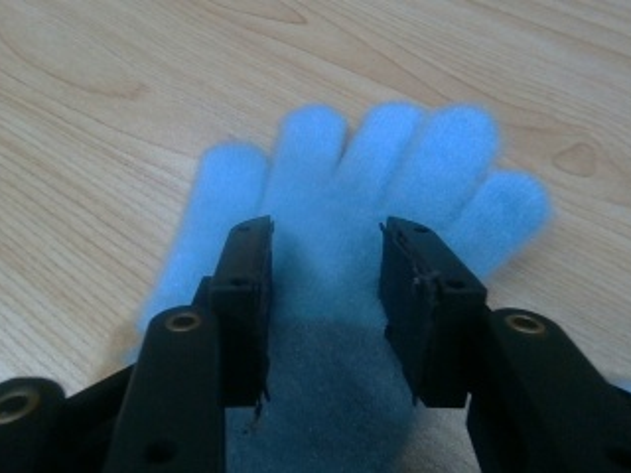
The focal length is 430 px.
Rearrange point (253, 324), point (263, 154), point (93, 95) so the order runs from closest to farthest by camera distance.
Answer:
point (253, 324)
point (263, 154)
point (93, 95)

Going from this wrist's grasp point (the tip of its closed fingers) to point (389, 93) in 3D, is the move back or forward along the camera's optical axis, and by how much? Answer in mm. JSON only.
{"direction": "forward", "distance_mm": 35}

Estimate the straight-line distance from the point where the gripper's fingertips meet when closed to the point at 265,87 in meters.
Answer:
0.07

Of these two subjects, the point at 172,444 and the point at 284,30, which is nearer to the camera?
the point at 172,444

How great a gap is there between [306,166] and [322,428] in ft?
0.19

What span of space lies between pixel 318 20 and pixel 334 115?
0.06 meters

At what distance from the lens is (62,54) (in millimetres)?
148

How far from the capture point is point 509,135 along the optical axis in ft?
0.46

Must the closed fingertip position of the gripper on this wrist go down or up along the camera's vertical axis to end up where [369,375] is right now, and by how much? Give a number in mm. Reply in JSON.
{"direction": "down", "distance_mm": 21}

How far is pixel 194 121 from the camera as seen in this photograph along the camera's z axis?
137mm

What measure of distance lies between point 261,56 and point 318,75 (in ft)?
0.07

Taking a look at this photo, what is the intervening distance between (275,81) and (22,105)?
0.09 m

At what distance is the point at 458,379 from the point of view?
0.07 m

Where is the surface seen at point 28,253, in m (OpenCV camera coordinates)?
(-0.080, 0.005, 0.113)

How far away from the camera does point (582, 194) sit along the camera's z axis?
13.3 centimetres

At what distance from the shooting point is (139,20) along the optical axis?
0.518ft

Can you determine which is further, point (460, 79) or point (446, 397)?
point (460, 79)

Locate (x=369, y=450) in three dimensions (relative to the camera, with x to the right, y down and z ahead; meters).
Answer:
(0.010, 0.041, 0.082)

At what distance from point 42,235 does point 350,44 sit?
12.1 cm

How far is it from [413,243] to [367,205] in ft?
0.06

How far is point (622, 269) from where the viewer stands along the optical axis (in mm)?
122

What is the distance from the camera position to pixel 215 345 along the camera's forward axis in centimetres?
6.3

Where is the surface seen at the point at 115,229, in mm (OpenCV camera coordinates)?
(-57, -2, 118)

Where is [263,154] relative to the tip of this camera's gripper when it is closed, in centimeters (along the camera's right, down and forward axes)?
(-1.5, -2.9, 0.3)

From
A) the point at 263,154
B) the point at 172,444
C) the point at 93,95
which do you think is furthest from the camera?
the point at 93,95

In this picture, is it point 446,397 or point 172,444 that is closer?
point 172,444

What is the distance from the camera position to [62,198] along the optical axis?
0.12 meters
